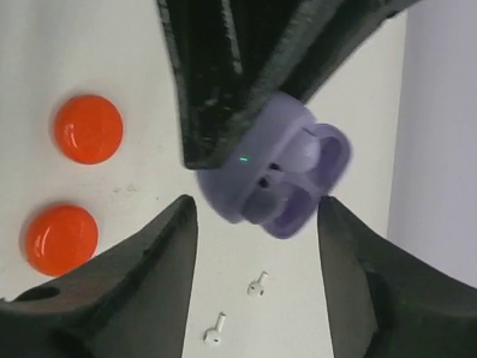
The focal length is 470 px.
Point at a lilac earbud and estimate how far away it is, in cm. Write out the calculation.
Position in the image: (291, 157)
Opposite edges: (228, 220), (324, 124)
Apparent size = √((324 - 228)² + (220 - 124)²) = 136 px
Actual size ≈ 4.7 cm
Distance from the camera = focal length · actual size / apparent size = 470 · 4.7 / 136 = 16.2 cm
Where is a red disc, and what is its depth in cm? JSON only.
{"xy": [61, 236], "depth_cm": 30.8}
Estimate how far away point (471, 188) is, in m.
0.703
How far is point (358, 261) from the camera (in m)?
0.090
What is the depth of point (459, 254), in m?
0.707
